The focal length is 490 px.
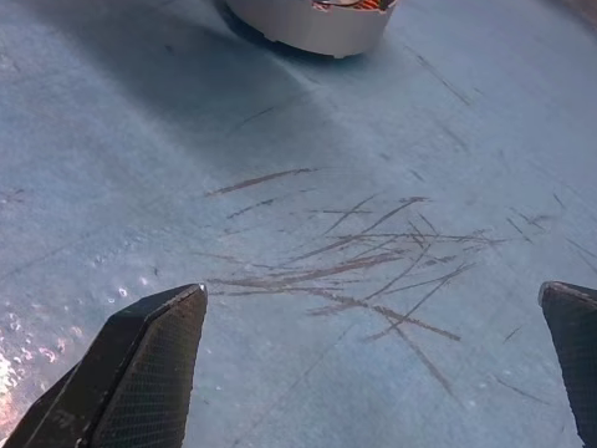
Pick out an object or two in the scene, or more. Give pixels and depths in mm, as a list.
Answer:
- housing (326, 31): 237 mm

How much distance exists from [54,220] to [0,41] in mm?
89

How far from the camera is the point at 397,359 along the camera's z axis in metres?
0.152

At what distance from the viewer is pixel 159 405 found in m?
0.077

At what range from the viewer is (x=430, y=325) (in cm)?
16.5

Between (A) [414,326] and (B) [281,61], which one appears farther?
(B) [281,61]

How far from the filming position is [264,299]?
151mm

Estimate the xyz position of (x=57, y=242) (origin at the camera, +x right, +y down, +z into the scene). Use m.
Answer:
(-0.069, 0.005, 0.143)

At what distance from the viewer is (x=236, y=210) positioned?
171 millimetres

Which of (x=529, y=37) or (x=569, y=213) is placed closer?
(x=569, y=213)

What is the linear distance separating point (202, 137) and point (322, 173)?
49mm

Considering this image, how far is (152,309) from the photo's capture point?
8.2cm

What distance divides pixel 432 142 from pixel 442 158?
1.1 cm

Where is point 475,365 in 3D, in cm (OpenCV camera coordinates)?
(5.9, 4.7, 15.9)

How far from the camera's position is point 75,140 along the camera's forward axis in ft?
0.556

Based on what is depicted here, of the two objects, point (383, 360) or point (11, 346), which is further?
point (383, 360)

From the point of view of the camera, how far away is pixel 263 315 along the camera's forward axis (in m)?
0.148
